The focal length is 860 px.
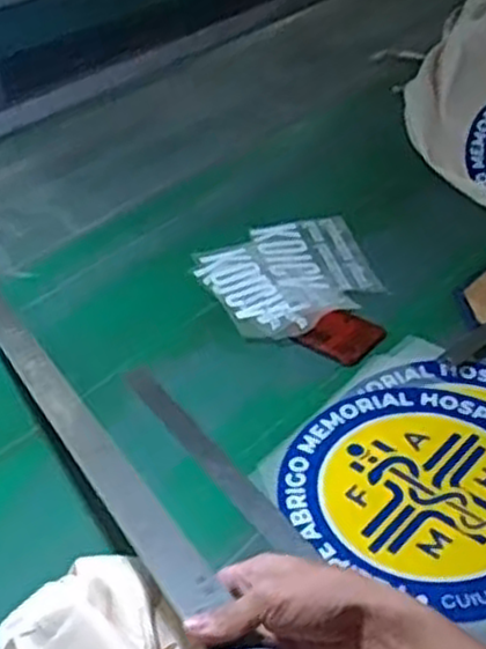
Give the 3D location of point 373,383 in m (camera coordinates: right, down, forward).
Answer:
(0.148, 0.067, 0.966)

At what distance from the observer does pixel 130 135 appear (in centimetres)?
146.8

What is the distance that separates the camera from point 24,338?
92.9 centimetres

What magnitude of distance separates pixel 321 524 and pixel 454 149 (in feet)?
2.36

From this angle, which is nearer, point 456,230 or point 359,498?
point 359,498

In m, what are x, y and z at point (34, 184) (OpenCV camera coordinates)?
(-0.320, -0.213, 1.343)

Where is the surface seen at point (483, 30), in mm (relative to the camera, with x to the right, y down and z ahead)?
(365, -444, 1322)

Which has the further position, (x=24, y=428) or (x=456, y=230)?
(x=456, y=230)

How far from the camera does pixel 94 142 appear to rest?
1450mm

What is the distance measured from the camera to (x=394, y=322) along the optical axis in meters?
1.06

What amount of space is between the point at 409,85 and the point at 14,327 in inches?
33.43

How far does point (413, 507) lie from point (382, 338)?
0.26 meters

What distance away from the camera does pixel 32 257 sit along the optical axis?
1200 millimetres

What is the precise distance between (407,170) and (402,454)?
590 mm

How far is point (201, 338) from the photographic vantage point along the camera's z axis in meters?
1.05

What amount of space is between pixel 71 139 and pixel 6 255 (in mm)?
330

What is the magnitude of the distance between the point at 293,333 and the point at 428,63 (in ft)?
2.33

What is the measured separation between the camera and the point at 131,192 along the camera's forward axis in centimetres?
133.4

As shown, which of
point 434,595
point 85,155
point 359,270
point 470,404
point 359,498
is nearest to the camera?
point 434,595

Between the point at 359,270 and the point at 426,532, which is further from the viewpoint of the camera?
the point at 359,270

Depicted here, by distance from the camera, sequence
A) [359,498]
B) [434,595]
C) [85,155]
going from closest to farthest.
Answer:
1. [434,595]
2. [359,498]
3. [85,155]

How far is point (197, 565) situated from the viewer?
60.0 cm

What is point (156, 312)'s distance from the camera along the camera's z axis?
1072 mm
